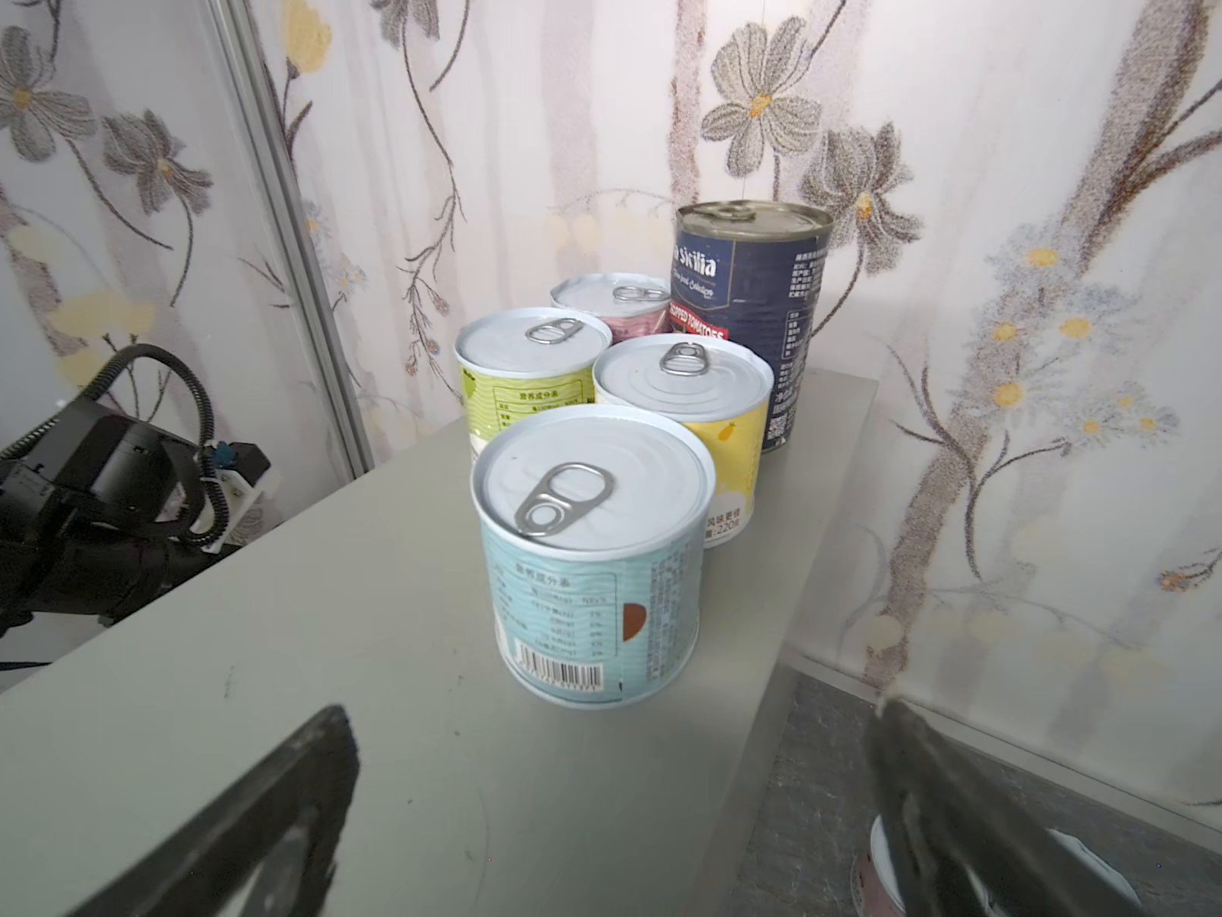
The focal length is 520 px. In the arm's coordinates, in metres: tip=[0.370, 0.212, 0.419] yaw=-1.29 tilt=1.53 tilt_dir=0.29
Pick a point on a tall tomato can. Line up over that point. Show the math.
Tall tomato can: pixel (751, 246)
Going straight down, the gripper lands at: (609, 896)
Error right in the picture ~ 0.063 m
Error up in the picture ~ 0.173 m
Picture right, in the arm's axes = (cos(yaw), sin(yaw)) = (cos(-1.29), sin(-1.29)) = (0.277, -0.961)
Picture up, in the arm's axes = (-sin(yaw), cos(yaw)) = (0.961, 0.277)
Move = error right * picture right + error up * picture up = 0.063 * (0.277, -0.961) + 0.173 * (0.961, 0.277) = (0.184, -0.013) m
Target = tip + move = (0.370, 0.212) + (0.184, -0.013) = (0.554, 0.199) m
Distance to move = sqrt(0.184**2 + (-0.013)**2) = 0.184 m
Lined up before the move (within 0.02 m)? 0.184 >= 0.02, so no
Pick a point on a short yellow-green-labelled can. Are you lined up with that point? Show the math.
Short yellow-green-labelled can: pixel (690, 377)
Going straight down, the gripper lands at: (609, 896)
Error right in the picture ~ 0.036 m
Error up in the picture ~ 0.146 m
Picture right, in the arm's axes = (cos(yaw), sin(yaw)) = (cos(-1.29), sin(-1.29)) = (0.277, -0.961)
Picture up, in the arm's axes = (-sin(yaw), cos(yaw)) = (0.961, 0.277)
Move = error right * picture right + error up * picture up = 0.036 * (0.277, -0.961) + 0.146 * (0.961, 0.277) = (0.150, 0.006) m
Target = tip + move = (0.370, 0.212) + (0.150, 0.006) = (0.520, 0.218) m
Distance to move = sqrt(0.150**2 + 0.006**2) = 0.150 m
Lined up (within 0.02 m)? 0.150 >= 0.02, so no
